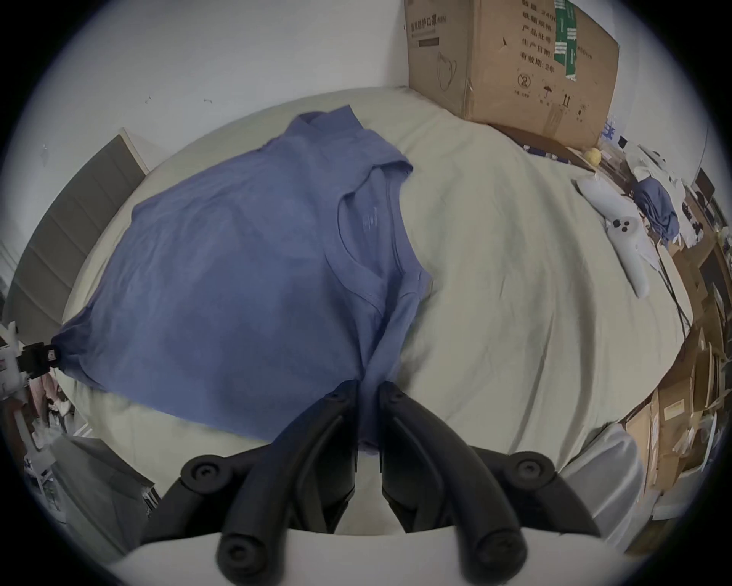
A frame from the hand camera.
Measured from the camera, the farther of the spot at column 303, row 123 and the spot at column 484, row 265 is the spot at column 303, row 123.
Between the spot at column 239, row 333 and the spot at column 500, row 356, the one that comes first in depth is the spot at column 500, row 356.
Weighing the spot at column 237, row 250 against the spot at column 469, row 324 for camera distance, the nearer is the spot at column 469, row 324.
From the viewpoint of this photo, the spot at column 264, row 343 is 147 mm away.
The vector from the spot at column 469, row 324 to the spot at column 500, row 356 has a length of 32 mm.
